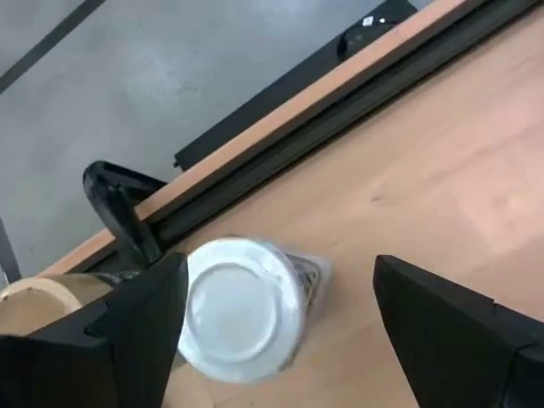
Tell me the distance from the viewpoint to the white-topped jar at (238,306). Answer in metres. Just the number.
0.114

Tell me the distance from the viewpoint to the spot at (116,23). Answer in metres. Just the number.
1.324

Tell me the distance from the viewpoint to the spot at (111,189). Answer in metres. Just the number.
0.224

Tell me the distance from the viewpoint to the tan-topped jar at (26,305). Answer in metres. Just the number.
0.128

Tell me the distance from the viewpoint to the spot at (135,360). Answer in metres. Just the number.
0.066

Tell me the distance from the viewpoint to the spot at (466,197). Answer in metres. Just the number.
0.205

